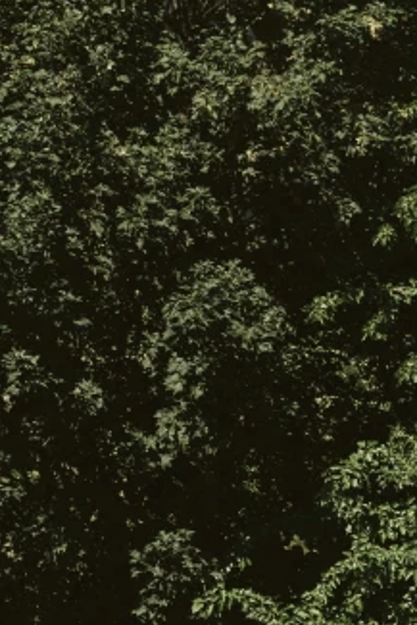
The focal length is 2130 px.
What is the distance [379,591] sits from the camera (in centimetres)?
1897

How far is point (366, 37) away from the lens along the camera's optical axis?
2141cm

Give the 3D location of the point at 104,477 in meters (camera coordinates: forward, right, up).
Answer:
(20.29, -0.99, -1.58)

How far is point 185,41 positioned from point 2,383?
4.57 meters

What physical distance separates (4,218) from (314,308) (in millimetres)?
3146

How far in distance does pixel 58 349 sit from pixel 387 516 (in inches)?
134

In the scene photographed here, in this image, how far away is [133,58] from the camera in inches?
826

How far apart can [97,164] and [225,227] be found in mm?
1824

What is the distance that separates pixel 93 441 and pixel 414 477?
307cm

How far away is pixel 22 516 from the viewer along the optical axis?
19.0 m

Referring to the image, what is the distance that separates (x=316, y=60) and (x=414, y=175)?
173cm

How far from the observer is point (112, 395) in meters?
19.8

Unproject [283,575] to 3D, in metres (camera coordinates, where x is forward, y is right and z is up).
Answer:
(20.53, 0.73, -2.55)

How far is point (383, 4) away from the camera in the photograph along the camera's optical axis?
21669 millimetres

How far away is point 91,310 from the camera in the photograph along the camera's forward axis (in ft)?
65.2

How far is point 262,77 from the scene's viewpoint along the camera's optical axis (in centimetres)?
2033

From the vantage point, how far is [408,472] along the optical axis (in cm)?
1913

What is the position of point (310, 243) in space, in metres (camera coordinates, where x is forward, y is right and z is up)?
(21.27, 1.02, 0.69)
